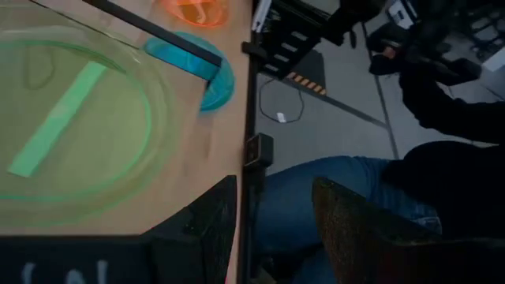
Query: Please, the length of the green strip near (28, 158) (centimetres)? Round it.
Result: 10
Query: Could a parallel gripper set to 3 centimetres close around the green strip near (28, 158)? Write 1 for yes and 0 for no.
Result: 1
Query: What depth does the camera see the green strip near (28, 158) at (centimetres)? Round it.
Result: 16
